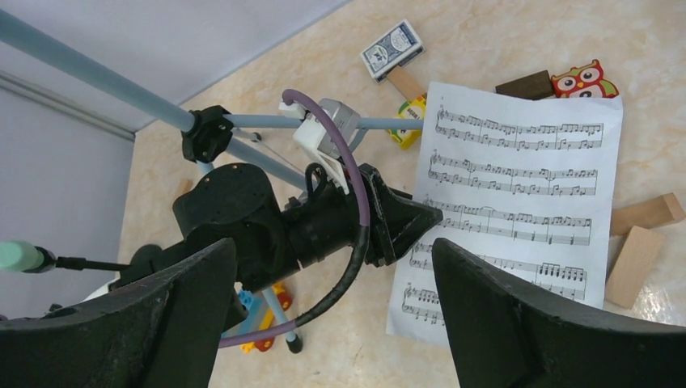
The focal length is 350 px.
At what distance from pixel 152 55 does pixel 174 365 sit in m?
0.856

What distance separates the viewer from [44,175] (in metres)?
0.794

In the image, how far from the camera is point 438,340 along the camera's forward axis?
408mm

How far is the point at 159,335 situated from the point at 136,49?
0.857 m

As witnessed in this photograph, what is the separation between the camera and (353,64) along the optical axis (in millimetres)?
607

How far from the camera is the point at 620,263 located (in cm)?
33.0

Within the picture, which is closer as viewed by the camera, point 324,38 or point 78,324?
point 78,324

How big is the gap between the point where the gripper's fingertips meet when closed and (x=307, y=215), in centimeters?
15.8

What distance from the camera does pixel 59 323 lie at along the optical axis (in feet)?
0.201

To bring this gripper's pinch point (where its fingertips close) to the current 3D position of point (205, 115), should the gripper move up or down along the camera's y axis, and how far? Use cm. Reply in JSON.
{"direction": "up", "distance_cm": 9.8}

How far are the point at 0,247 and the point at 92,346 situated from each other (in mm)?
598

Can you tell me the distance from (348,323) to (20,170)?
0.804m

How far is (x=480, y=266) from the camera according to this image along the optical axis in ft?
0.353

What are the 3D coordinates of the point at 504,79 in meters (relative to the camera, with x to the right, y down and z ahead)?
(0.213, -0.154, 0.459)

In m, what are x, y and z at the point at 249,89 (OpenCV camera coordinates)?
(-0.200, -0.228, 0.744)

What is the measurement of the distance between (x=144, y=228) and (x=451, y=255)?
842 mm

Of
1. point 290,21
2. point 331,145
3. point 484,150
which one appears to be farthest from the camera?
point 290,21

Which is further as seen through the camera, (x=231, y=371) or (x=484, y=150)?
(x=231, y=371)

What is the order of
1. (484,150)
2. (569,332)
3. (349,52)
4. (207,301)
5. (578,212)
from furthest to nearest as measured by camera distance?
(349,52) > (484,150) > (578,212) > (207,301) > (569,332)

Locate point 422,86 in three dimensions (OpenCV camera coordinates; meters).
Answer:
(0.118, -0.164, 0.520)

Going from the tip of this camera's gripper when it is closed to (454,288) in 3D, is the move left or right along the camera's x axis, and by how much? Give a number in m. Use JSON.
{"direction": "right", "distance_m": 0.042}

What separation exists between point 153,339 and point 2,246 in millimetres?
583

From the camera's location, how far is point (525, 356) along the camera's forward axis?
0.076m

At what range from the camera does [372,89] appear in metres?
0.569

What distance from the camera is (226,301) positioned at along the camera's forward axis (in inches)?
5.28

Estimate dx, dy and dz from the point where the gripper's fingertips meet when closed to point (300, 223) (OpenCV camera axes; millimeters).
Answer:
(-33, 3, 154)

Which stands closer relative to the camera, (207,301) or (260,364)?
(207,301)
